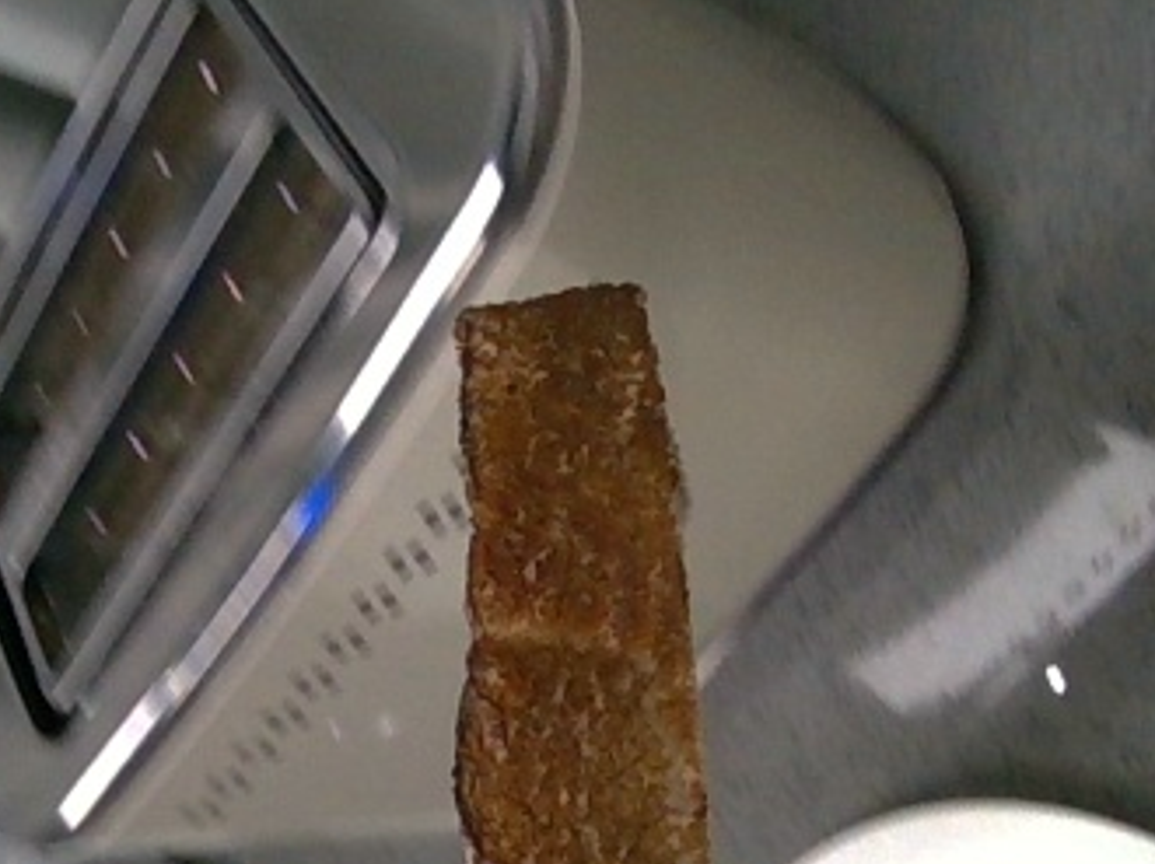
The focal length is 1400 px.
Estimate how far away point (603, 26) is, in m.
0.251
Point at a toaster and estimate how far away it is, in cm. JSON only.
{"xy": [386, 99], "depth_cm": 26.1}
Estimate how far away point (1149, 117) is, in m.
0.333
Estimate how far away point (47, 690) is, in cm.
33.8
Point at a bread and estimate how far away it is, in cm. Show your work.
Location: (582, 799)
Edges: (463, 697), (693, 679)
Span in the image = sqrt((693 - 463)**2 + (697 - 679)**2) = 231 px
True span ~ 1.4 cm
Distance = focal length * true span / span in the image = 1400 * 1.4 / 231 = 8.5 cm
